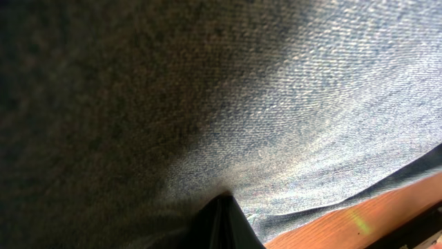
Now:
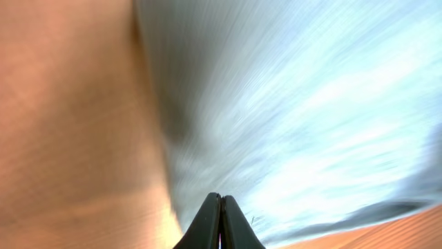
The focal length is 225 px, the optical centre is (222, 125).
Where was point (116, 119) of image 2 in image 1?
out of view
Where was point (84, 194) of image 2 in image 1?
out of view
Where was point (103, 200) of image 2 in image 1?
out of view
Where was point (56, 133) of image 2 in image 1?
out of view
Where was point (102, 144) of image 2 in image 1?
out of view
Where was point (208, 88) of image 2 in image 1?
out of view
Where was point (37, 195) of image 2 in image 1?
out of view
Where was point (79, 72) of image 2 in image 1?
out of view
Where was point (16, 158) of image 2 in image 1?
out of view
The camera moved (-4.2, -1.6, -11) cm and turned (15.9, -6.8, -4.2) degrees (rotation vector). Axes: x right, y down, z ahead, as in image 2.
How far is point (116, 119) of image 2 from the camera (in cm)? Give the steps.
Same point in image 1: out of view, so can't triangulate
Estimated depth: about 15.6 cm
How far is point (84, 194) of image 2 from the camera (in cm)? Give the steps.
Same point in image 1: out of view, so can't triangulate
Estimated depth: about 16.7 cm
